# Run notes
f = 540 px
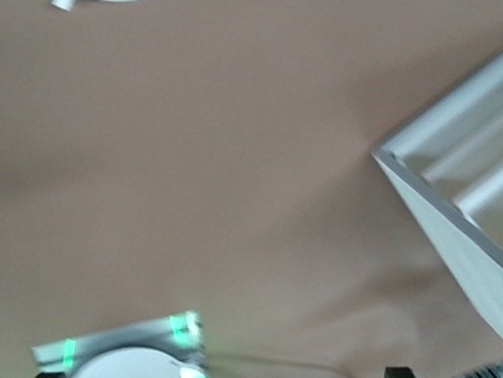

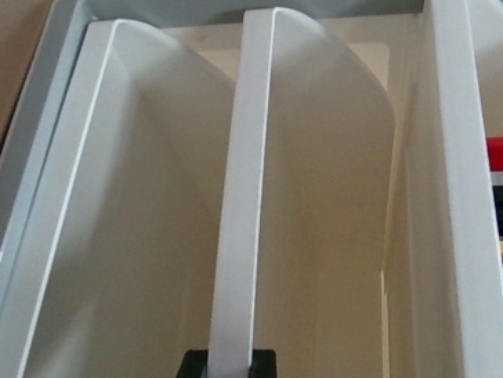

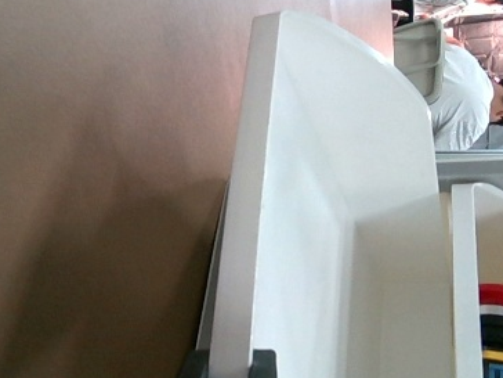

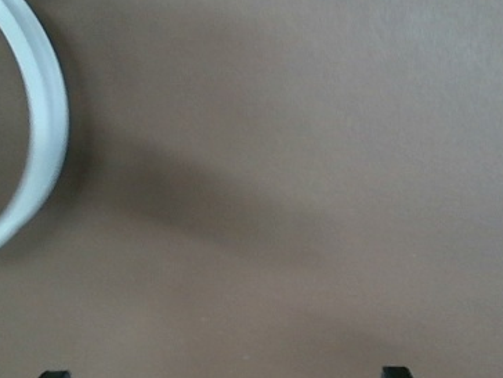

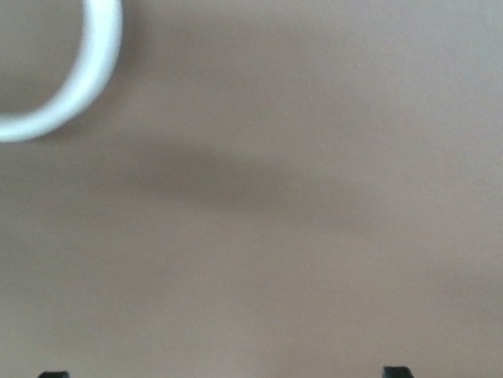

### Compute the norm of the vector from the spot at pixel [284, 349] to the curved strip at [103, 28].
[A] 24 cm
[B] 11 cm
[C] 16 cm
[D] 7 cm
A

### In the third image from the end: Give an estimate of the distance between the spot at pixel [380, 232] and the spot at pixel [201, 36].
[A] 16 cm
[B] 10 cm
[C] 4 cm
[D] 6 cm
A

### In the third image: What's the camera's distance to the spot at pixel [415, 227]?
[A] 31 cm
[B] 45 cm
A

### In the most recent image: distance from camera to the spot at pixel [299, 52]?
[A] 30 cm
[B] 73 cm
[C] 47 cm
A

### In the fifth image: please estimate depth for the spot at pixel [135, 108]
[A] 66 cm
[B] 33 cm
B

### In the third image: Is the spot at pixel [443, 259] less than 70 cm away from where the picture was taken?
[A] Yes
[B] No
A

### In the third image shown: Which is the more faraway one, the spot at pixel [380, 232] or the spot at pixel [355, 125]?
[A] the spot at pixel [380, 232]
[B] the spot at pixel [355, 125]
A

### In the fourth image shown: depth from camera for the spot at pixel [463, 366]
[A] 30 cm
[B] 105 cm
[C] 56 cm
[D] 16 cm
A

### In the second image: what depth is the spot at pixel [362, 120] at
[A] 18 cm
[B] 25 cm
B

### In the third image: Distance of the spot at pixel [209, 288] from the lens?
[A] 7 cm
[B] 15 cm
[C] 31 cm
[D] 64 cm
C

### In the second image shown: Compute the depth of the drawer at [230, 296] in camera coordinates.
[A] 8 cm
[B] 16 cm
B

